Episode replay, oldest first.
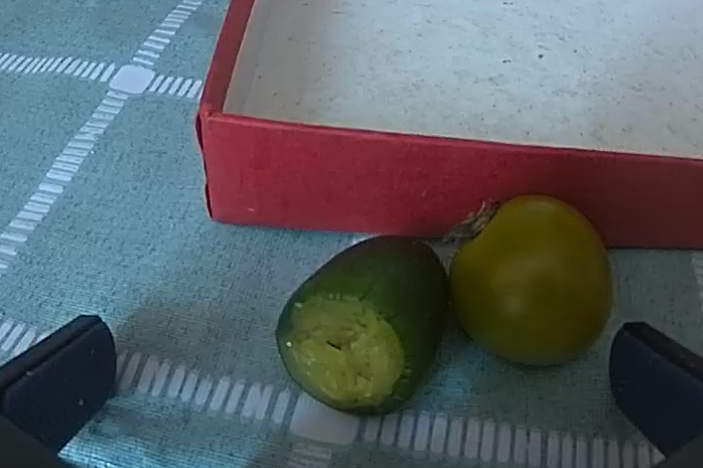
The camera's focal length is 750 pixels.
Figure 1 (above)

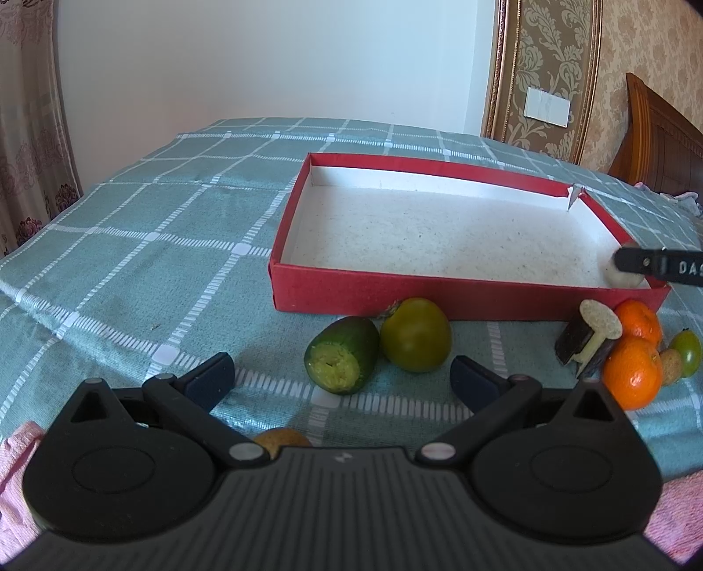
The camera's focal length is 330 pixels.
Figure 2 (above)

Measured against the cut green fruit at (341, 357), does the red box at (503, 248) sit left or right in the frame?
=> right
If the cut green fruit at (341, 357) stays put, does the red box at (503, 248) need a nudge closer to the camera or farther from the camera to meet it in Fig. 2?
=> closer
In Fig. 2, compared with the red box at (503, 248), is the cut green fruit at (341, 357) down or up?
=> down
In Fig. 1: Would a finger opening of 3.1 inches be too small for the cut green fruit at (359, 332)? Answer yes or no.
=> no
